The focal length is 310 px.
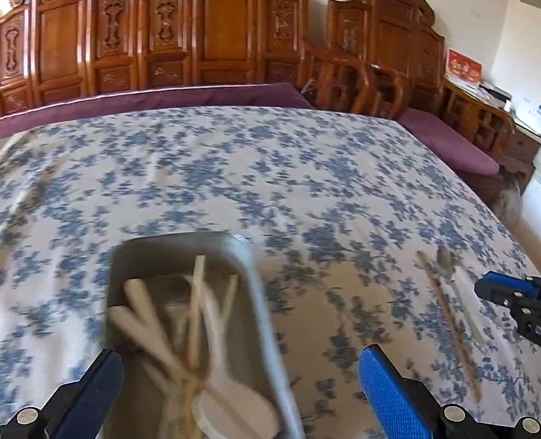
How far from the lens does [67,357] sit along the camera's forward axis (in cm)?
20.9

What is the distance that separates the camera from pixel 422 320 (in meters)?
0.300

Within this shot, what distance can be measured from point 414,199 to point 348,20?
3.887 ft

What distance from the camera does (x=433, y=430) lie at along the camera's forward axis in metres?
0.060

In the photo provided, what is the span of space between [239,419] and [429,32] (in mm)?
1857

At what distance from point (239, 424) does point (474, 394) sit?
0.812 feet

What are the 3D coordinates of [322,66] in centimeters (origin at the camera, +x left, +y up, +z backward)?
(-20.7, 59.2, -108.1)

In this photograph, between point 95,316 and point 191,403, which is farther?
point 95,316

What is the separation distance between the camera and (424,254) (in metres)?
0.387

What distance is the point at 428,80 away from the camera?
4.697 ft

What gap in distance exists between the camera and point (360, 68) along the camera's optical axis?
823 millimetres

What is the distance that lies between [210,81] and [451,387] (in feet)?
4.304

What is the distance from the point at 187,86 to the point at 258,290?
3.930ft

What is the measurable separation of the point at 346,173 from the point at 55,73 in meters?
1.272

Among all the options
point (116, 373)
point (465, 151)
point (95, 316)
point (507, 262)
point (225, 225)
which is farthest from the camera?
point (465, 151)

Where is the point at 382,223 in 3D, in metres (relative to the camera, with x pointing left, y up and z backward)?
(-0.159, -0.002, -0.422)

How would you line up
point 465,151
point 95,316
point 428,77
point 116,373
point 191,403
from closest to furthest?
1. point 116,373
2. point 191,403
3. point 95,316
4. point 465,151
5. point 428,77

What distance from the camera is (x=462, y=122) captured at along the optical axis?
4.304 ft

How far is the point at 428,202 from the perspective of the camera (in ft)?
1.626

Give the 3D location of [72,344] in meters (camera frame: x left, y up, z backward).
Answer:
(0.176, -0.107, -0.220)

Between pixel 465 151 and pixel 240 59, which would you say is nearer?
pixel 465 151

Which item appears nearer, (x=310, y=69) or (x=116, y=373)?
(x=116, y=373)

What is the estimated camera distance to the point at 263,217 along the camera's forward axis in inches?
15.41
